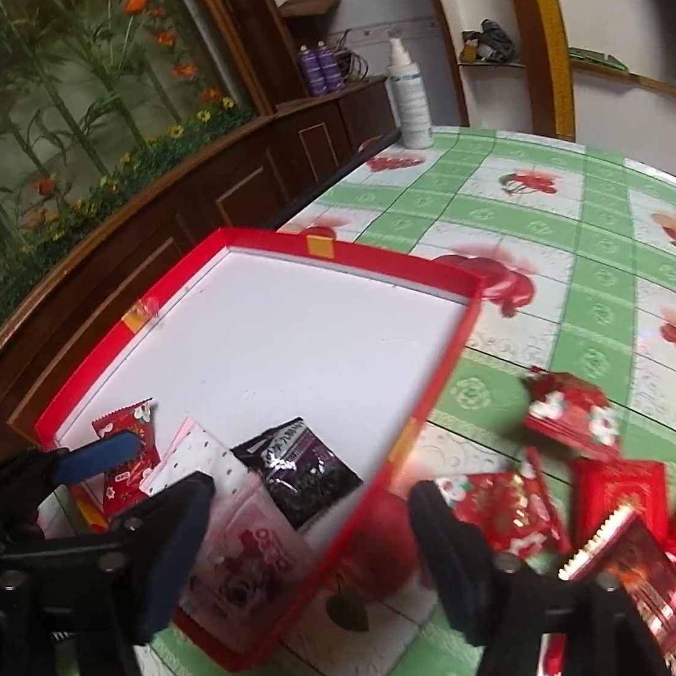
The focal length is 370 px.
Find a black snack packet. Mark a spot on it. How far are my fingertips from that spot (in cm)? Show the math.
Where the fingertips would meet: at (310, 493), depth ≈ 12.9 cm
Black snack packet: at (304, 477), depth ≈ 18.3 cm
Forward = object depth - fingertip depth = 18.3 - 12.9 = 5.4 cm
Right of the fingertips ≈ -0.2 cm
Down from the fingertips ≈ 0.7 cm
Total distance = √(forward² + right² + down²) = √(5.4² + (-0.2)² + 0.7²) = 5.4 cm
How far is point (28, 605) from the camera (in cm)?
5.3
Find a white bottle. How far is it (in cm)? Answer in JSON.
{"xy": [415, 124], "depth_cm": 40.9}
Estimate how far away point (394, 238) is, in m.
0.312
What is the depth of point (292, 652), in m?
0.150
